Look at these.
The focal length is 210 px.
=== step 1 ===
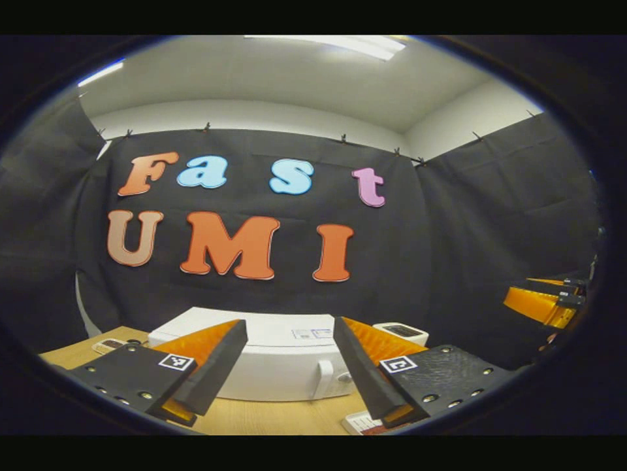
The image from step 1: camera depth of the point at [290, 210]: 88 centimetres
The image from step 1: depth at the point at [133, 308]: 63 centimetres
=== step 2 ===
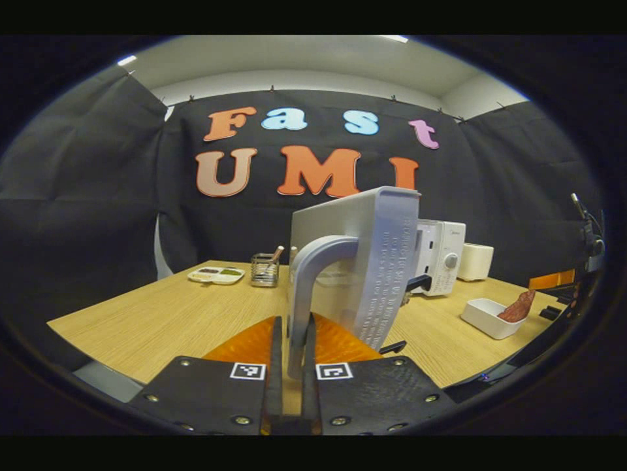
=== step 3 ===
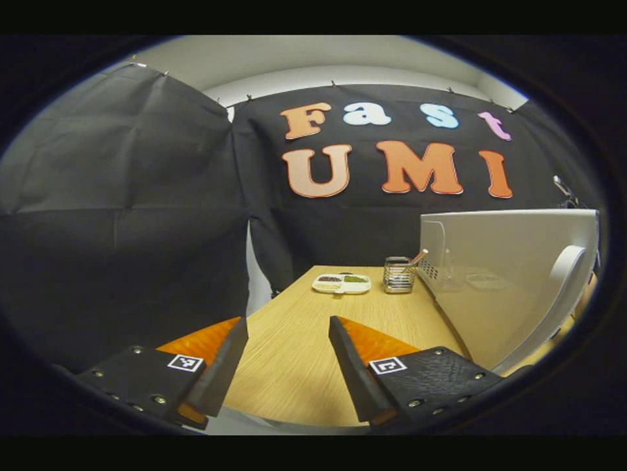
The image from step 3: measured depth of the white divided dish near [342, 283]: 61 centimetres
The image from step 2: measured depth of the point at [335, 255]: 12 centimetres
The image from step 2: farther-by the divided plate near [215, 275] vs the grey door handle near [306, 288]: 47 centimetres
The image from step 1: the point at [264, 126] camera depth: 142 centimetres
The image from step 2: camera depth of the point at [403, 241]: 12 centimetres
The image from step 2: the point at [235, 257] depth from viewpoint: 98 centimetres
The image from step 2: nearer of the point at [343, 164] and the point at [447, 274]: the point at [447, 274]
